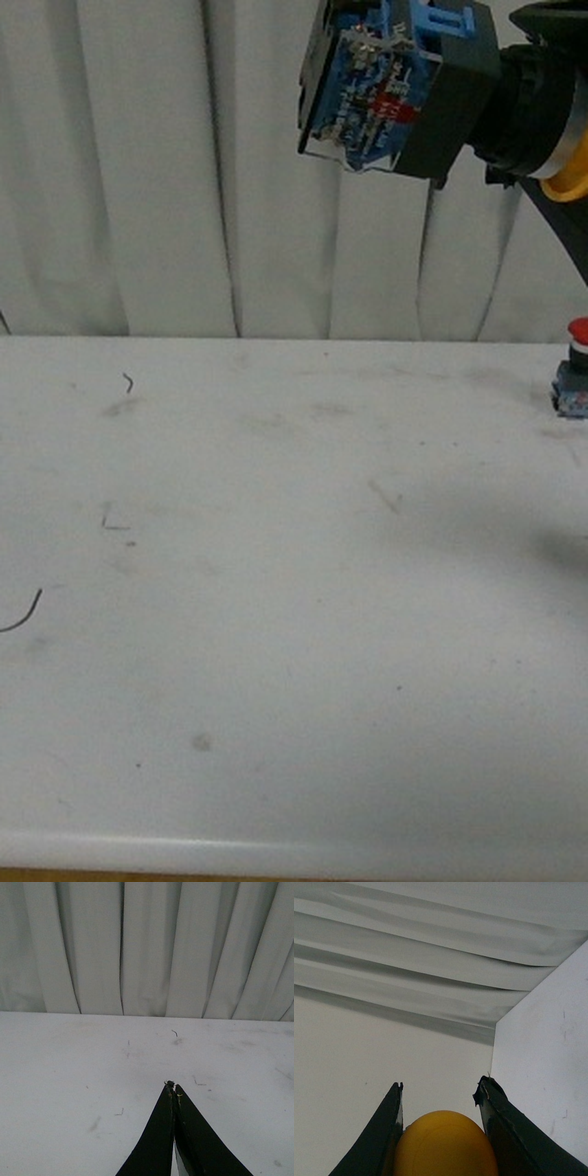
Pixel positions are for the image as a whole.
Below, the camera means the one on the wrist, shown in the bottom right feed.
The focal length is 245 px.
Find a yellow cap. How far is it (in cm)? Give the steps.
Pixel: (444, 1145)
Edge pixels: (398, 1143), (489, 1143)
Size in pixels = 489 - 398 = 91 px
Physical size ≈ 3.1 cm
Distance = focal length * physical size / size in pixels = 245 * 3.1 / 91 = 8.3 cm
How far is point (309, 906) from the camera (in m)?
0.50
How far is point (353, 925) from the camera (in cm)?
53.2
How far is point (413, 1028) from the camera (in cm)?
91.7
